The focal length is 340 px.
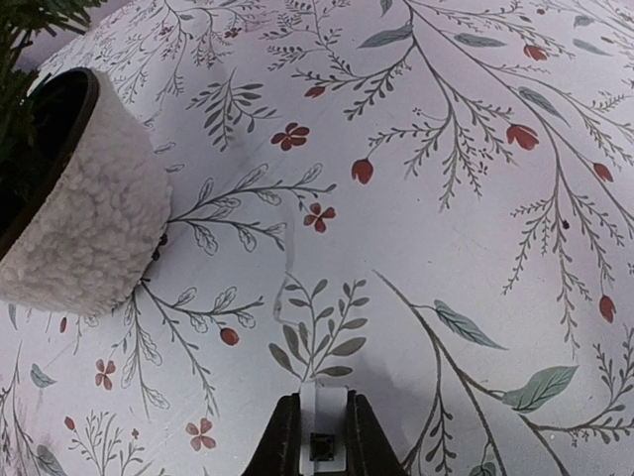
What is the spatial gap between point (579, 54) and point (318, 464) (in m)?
0.24

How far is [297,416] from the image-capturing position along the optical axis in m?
0.08

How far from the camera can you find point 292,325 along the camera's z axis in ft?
0.37

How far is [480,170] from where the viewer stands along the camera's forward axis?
12.3cm

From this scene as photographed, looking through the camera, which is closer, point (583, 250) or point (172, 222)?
point (583, 250)

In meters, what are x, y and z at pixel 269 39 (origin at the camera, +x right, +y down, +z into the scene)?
(-0.032, -0.128, 0.194)

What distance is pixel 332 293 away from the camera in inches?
4.52

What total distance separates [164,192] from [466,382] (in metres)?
0.14

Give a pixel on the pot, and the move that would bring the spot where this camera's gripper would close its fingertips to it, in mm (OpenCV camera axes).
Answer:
(84, 213), offset (-74, -59, -5)

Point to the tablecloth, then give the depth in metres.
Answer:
(416, 228), 0.119 metres

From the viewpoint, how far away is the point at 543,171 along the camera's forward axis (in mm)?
117

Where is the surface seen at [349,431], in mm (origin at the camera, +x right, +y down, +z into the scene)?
(8, 48, 73)

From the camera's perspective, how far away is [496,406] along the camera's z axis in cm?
8.7

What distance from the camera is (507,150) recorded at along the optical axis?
0.408 feet

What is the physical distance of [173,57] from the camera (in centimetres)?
21.5

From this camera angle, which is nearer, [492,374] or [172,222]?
[492,374]

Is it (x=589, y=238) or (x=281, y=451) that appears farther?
(x=589, y=238)

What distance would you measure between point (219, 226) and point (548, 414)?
5.59 inches

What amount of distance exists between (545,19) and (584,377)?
21.9cm
